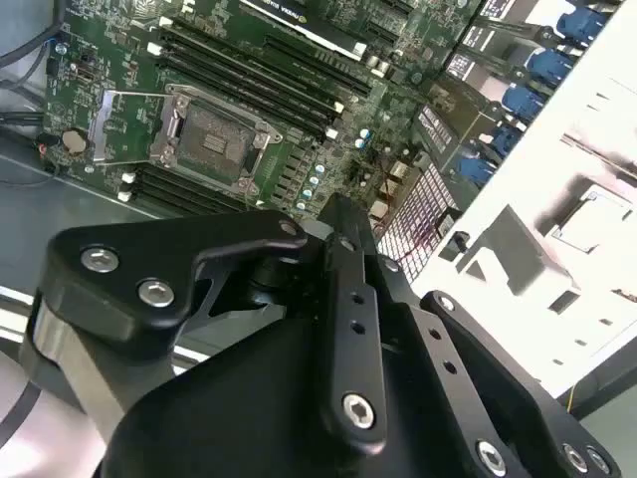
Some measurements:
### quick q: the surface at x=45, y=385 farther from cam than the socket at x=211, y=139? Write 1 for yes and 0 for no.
0

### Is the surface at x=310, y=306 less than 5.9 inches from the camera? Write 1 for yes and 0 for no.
1

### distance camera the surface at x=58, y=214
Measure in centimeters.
32.6

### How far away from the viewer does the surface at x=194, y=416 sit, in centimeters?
5.8

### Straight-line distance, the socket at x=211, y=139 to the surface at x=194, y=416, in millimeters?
313

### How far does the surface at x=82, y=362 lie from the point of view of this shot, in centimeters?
6.8

